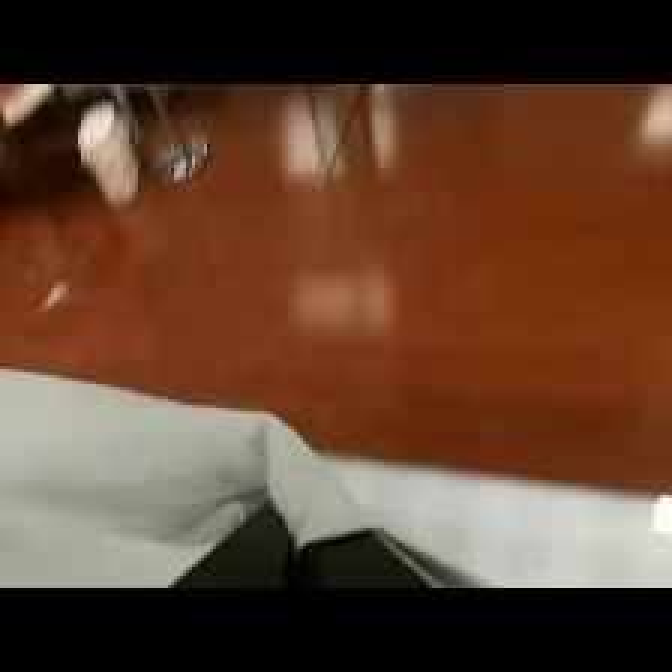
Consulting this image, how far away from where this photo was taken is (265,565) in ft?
0.459
